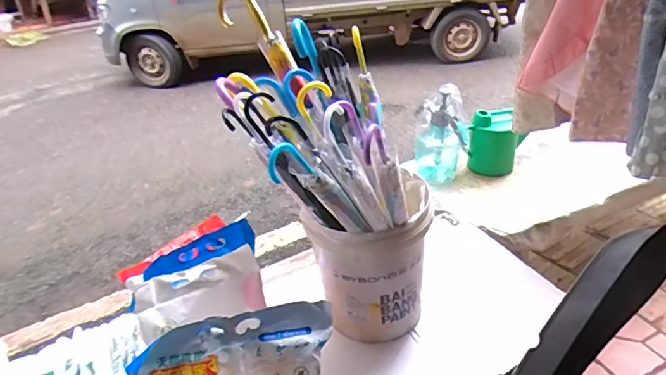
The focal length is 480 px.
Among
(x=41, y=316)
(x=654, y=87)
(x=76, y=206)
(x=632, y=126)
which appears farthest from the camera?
(x=76, y=206)

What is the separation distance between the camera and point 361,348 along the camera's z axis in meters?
1.15

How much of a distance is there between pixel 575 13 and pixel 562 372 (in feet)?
3.54

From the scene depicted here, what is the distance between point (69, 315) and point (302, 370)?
1.58m

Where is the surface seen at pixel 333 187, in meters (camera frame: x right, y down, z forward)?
(0.001, -0.001, 0.850)

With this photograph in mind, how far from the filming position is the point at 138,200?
2.67 meters

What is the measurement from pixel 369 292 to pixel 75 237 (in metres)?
1.95

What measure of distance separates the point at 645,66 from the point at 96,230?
2.44 m

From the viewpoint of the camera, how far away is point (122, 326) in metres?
1.10

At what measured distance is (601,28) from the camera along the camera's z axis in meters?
1.07

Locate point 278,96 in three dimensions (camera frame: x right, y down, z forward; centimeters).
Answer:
(-12.5, -21.0, 110.1)

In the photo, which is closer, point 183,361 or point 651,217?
point 183,361

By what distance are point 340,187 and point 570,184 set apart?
1.12 m

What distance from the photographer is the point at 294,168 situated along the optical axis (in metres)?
0.82

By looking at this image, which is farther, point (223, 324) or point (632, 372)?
point (632, 372)

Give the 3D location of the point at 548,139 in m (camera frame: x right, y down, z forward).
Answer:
(0.863, -0.191, 1.904)

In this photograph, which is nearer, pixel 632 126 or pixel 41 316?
pixel 632 126

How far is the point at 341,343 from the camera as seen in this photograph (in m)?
1.15

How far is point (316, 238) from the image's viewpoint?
1.05m

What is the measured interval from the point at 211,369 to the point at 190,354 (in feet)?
0.14

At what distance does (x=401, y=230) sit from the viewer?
0.96m

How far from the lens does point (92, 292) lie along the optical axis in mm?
2121

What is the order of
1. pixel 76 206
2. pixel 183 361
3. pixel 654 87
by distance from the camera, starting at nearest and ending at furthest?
pixel 183 361, pixel 654 87, pixel 76 206
